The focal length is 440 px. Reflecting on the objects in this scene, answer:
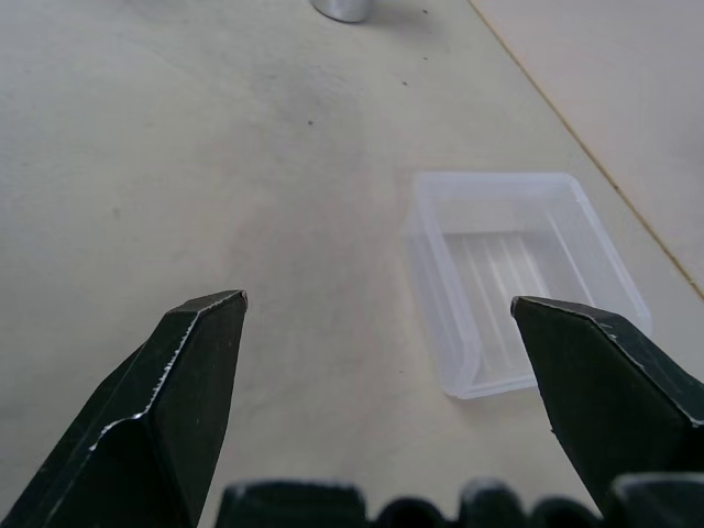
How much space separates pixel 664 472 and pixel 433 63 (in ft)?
1.08

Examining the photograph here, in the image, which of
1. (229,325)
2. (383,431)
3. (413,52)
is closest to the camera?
(229,325)

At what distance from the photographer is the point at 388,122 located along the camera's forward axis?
28.6 cm

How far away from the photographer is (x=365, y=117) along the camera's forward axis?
282 millimetres

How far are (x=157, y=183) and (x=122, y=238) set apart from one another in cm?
3.5

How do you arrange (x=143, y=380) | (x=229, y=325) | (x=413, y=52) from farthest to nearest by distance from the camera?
(x=413, y=52)
(x=229, y=325)
(x=143, y=380)

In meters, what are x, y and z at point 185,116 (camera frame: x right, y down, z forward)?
(-0.087, -0.082, 0.240)

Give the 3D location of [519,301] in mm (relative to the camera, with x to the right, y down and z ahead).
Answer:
(41, 9, 101)

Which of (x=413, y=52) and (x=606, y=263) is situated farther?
(x=413, y=52)

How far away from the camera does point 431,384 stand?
0.20 metres

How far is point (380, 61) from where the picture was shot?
1.036 ft

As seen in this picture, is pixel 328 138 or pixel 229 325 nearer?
pixel 229 325

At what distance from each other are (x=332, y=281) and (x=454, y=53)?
0.24m

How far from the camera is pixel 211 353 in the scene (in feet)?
0.26

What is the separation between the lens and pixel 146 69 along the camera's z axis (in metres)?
0.25

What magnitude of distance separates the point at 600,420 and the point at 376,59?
11.82 inches

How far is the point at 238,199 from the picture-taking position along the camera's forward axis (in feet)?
0.73

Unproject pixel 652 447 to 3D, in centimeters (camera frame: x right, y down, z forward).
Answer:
(4.5, 2.6, 6.2)

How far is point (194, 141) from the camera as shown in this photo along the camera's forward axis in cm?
23.3

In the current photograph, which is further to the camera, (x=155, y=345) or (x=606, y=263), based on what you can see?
(x=606, y=263)

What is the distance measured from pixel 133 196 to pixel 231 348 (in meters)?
0.14

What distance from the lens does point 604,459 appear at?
72 millimetres
